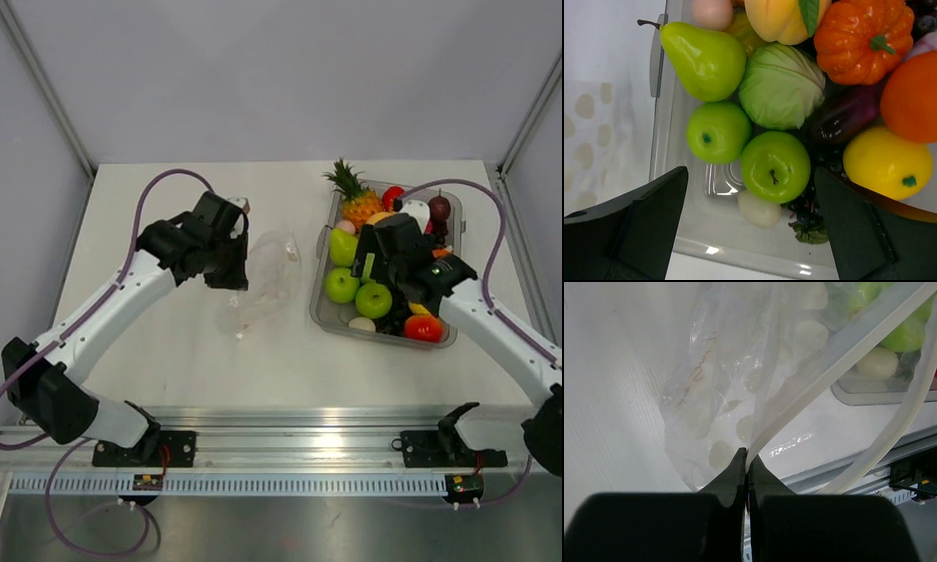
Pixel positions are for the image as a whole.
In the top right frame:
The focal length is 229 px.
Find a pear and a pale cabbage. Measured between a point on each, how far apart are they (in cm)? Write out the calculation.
Pear: at (704, 58), depth ≈ 21.0 cm
Pale cabbage: at (782, 84), depth ≈ 22.6 cm
Gap across the image ≈ 7.7 cm
Depth gap = 22.6 - 21.0 = 1.6 cm
Total distance = sqrt(gap across the image^2 + depth gap^2) = sqrt(7.7^2 + 1.6^2) = 7.9 cm
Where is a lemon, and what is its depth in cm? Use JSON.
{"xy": [881, 163], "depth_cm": 21.3}
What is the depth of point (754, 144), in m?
0.245
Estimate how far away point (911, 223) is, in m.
0.060
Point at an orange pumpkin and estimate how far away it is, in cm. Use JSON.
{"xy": [861, 38], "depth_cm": 18.2}
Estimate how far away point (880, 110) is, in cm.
20.7
